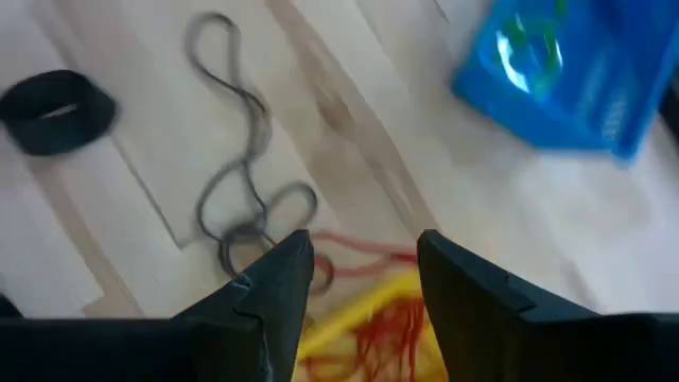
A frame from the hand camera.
Input: Does the blue basket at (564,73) appear on the left or right relative to the tool tip?
Output: right
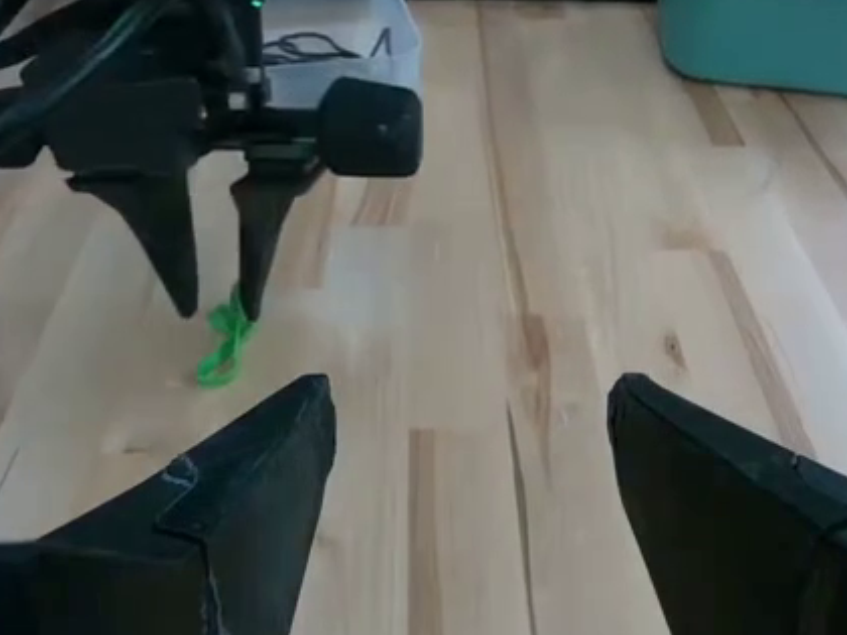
Input: Does the teal basket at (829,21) appear on the left or right relative to the tool tip?
Output: right
